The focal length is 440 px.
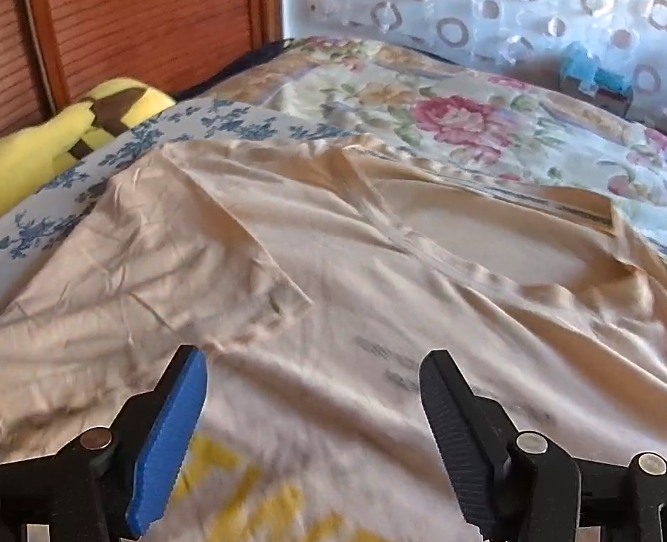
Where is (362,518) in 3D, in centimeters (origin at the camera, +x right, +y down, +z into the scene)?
(1.3, 9.8, 15.3)

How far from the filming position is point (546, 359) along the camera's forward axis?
20.5 cm

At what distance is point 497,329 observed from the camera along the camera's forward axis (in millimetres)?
218

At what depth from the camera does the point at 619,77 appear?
1.43 metres

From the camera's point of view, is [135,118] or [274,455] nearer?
[274,455]

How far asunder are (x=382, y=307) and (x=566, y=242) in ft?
0.45

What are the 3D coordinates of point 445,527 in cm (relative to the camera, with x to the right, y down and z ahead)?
(4.6, 10.3, 15.0)

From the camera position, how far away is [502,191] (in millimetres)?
295

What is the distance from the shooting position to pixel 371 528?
150mm

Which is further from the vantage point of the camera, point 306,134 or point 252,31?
point 252,31

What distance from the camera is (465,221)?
0.28 metres

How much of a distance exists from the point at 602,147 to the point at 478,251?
3.108ft

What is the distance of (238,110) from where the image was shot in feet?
1.30

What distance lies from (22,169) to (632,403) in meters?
0.62

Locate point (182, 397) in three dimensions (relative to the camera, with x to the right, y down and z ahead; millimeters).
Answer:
(-35, 30, 96)

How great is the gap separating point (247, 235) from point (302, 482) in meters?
0.14

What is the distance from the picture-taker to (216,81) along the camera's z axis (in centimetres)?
104.5

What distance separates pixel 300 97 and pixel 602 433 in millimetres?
980

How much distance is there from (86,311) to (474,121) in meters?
0.99

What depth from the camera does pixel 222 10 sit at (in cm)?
100.8

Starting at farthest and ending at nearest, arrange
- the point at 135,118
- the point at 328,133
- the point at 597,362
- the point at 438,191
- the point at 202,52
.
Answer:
the point at 202,52
the point at 135,118
the point at 328,133
the point at 438,191
the point at 597,362

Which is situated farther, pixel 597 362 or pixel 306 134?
pixel 306 134

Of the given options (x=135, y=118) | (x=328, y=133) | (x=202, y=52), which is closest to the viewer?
(x=328, y=133)
